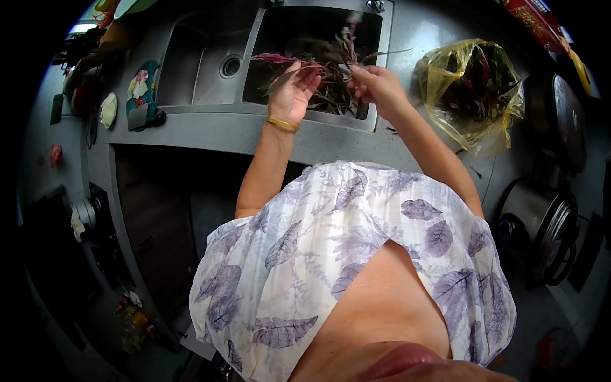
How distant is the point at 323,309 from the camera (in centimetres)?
13.2

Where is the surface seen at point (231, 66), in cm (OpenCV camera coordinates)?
(-36.3, -57.5, 61.1)

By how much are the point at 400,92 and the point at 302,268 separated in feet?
0.928

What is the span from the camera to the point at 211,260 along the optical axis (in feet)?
0.646

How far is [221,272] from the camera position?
0.174 metres

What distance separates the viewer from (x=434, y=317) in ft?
0.410

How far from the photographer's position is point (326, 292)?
0.143 metres

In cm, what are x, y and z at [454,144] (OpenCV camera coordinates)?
(34.2, -15.0, 39.3)

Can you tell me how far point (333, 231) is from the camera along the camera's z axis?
185mm

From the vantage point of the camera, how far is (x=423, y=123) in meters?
0.256

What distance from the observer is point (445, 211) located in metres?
0.212

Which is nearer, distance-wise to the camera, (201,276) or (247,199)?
(201,276)

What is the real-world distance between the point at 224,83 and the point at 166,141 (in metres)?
0.320

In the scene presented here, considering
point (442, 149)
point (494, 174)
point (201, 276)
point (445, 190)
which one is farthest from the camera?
point (494, 174)

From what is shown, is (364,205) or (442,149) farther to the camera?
(442,149)

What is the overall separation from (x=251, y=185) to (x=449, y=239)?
0.313 m

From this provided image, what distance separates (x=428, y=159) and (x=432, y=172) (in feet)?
0.090

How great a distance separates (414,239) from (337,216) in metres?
0.082

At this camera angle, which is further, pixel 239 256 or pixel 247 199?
pixel 247 199

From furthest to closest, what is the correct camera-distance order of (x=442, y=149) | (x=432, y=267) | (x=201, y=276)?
(x=442, y=149), (x=201, y=276), (x=432, y=267)

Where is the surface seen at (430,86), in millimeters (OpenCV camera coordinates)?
(216, -227, 284)

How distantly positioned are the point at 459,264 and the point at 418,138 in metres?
0.200

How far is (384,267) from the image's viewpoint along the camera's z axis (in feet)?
0.533
